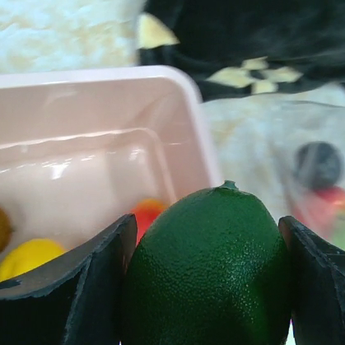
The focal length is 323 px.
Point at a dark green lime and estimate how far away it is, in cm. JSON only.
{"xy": [207, 314], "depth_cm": 8.9}
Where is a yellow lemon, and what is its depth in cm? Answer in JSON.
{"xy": [26, 262], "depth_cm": 28.0}
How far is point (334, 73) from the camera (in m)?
0.492
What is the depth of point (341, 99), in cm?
54.7
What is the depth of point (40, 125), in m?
0.303
